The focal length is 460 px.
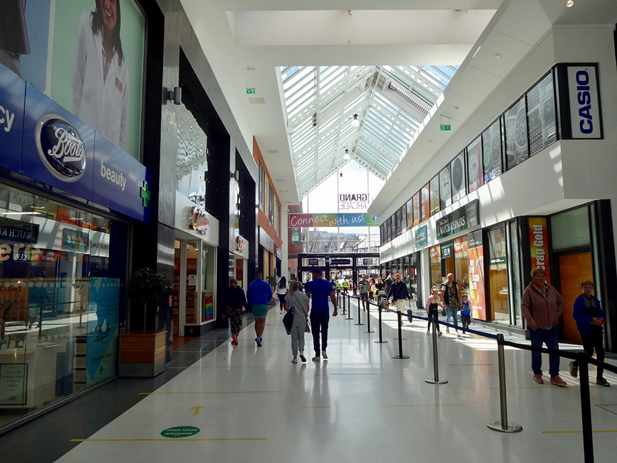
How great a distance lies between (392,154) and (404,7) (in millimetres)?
21224

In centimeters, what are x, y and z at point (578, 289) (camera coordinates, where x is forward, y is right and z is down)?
(962, 567, 121)

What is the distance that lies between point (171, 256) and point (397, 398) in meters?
4.50

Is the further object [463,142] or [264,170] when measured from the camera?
[264,170]

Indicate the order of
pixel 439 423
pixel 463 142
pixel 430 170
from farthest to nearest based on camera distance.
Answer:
1. pixel 430 170
2. pixel 463 142
3. pixel 439 423

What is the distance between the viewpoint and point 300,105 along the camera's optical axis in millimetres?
19203

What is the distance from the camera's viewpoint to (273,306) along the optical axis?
25344mm

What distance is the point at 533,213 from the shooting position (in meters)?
10.5

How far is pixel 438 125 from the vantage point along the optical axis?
1509 cm

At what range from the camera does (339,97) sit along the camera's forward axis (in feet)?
69.9

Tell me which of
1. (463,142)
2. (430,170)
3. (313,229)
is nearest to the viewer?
(463,142)

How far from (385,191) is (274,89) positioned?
1435 centimetres

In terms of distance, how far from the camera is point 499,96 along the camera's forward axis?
39.1 feet

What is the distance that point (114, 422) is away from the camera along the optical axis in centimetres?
456

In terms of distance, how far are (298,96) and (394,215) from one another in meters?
13.6

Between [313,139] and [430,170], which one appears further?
[313,139]

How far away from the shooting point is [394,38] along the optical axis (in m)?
11.6

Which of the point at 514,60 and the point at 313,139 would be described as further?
the point at 313,139

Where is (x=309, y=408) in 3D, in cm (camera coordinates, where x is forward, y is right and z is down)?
(503, 1, 194)

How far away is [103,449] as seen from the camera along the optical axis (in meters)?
3.82

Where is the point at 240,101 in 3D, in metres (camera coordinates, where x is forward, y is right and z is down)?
(16.00, -2.36, -4.54)

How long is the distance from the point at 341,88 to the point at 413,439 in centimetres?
1780

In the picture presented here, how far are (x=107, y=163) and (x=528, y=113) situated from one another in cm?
903
